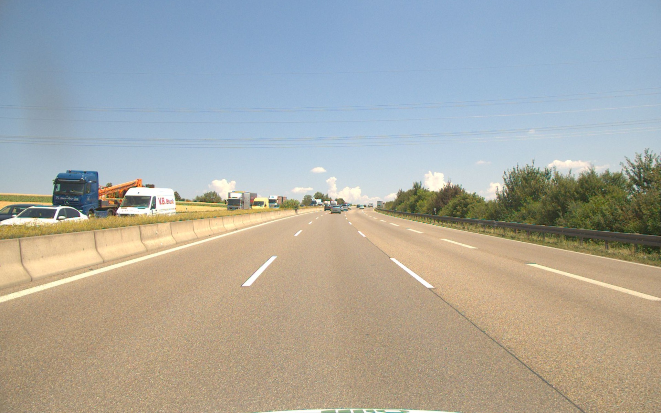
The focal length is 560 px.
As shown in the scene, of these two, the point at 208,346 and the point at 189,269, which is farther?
the point at 189,269

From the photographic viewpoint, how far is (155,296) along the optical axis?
9.42 metres

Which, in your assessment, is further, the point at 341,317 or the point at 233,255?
the point at 233,255

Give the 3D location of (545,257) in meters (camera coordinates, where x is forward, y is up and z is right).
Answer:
(17.99, -1.67, 6.79)

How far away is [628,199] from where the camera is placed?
2742 centimetres

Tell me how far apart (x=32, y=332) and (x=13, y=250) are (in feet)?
14.9

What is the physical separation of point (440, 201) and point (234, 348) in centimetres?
6394

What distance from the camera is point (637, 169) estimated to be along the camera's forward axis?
27.4m

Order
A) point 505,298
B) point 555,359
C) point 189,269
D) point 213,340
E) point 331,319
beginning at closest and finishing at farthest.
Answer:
point 555,359 < point 213,340 < point 331,319 < point 505,298 < point 189,269

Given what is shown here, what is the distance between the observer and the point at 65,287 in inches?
400

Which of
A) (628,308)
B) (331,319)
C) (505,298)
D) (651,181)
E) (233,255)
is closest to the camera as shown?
(331,319)

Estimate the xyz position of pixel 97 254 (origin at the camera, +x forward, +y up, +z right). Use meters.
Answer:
(14.04, -1.23, -6.01)

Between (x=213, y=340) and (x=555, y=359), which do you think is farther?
(x=213, y=340)

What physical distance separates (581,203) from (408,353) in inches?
1091

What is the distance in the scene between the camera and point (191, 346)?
6.09m

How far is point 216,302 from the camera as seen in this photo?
8.70 m

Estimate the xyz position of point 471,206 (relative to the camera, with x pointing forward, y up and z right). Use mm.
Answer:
(55086, -342, 13411)

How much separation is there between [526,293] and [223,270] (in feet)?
22.3

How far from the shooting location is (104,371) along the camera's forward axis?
513 cm

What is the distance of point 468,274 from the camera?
13.0 m

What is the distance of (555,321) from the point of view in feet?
25.4

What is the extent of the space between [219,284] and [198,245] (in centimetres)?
1048

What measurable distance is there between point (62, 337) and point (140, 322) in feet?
3.41
